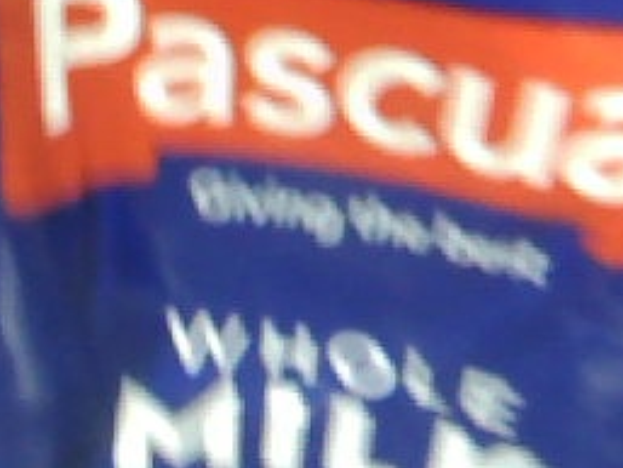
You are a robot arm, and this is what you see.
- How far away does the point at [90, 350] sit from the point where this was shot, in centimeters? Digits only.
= 7.1
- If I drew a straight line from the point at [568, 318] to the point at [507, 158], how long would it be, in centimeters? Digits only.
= 1.0
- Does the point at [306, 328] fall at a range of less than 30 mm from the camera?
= No
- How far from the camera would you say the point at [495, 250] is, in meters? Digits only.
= 0.064
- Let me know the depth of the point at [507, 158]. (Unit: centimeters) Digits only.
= 6.2
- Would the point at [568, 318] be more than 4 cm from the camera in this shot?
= Yes
